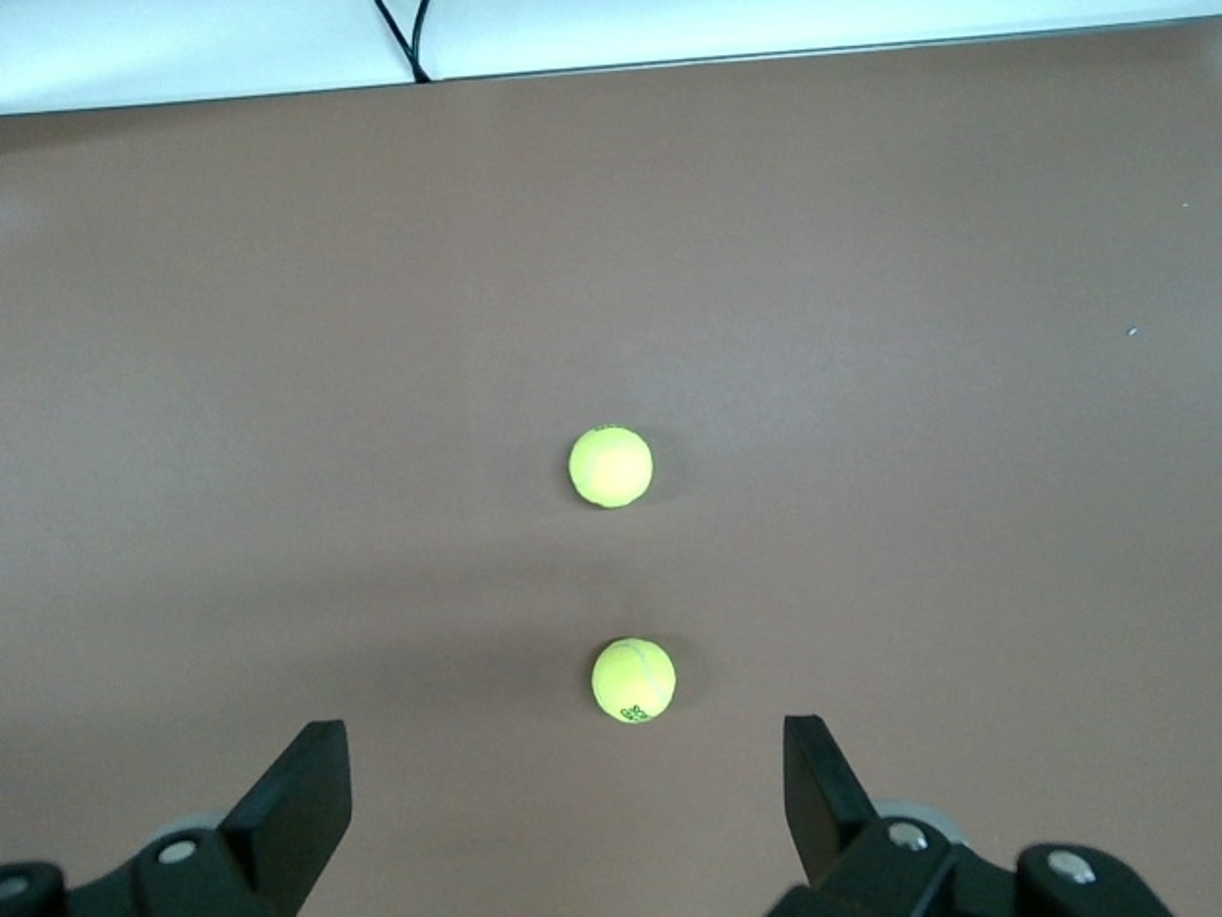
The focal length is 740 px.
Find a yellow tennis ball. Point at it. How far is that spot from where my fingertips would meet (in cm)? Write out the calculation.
Where the fingertips would meet: pixel (566, 730), depth ≈ 16.4 cm
Yellow tennis ball: pixel (634, 669), depth ≈ 58.4 cm
Ahead = object depth − fingertip depth = 58.4 − 16.4 = 42.0 cm
Right of the fingertips ≈ 2.6 cm
Down from the fingertips ≈ 10.5 cm
Total distance = √(ahead² + right² + down²) = √(42.0² + 2.6² + 10.5²) = 43.4 cm
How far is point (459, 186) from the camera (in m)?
0.64
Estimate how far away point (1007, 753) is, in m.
0.64
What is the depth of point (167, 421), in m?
0.64
